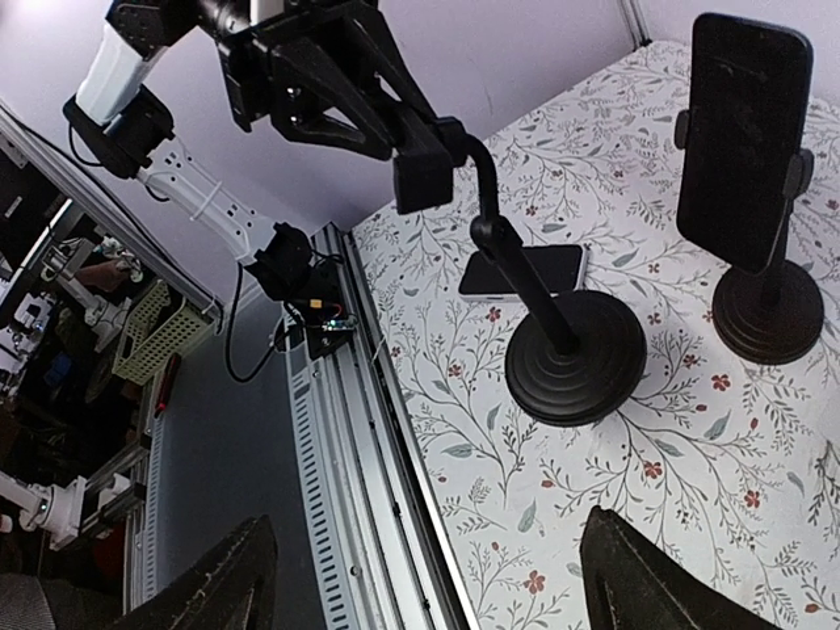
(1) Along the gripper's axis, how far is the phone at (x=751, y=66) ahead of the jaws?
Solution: 13.7 cm along the approach axis.
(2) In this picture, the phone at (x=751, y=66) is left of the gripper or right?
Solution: For the phone at (x=751, y=66), it's right.
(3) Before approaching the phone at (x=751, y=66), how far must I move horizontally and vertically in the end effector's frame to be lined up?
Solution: It's 16.8 cm right and 13.3 cm up in the gripper's frame.
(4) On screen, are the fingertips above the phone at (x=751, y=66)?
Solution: No.
